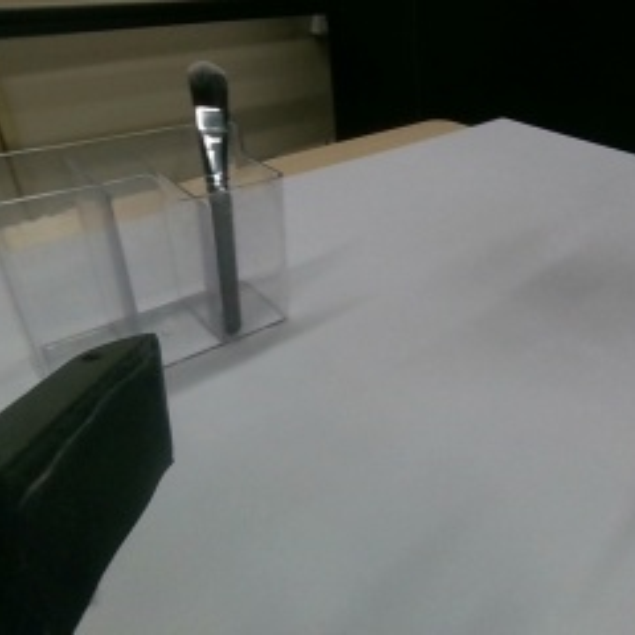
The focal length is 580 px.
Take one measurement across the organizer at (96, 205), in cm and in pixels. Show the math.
True size ≈ 12.4 cm
Edges: (3, 271), (283, 228)
Size in the image = √((283 - 3)² + (271 - 228)²) = 283 px
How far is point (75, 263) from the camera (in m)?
0.235
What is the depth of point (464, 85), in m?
1.414
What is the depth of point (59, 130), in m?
1.362
